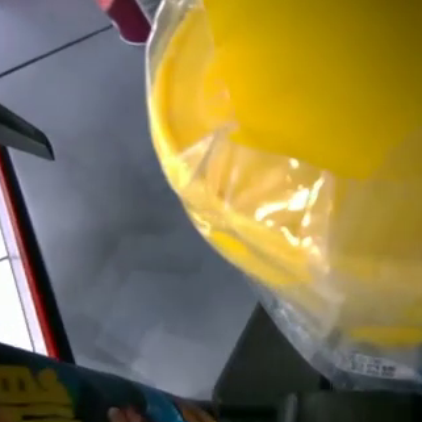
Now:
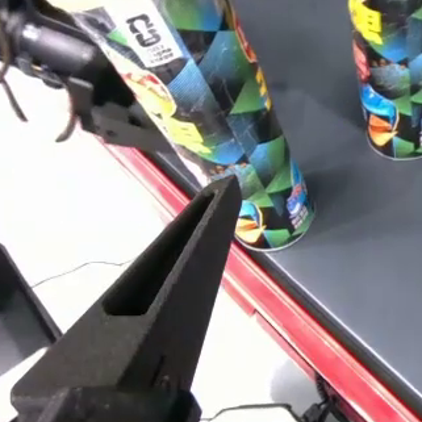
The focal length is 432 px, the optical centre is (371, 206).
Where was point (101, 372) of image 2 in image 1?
on the gripper
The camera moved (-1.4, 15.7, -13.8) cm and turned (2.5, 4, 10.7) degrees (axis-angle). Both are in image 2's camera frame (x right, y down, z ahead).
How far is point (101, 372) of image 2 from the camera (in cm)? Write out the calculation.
Same point in image 1: it moves with the camera, so can't triangulate
Depth ~ 6.5 cm
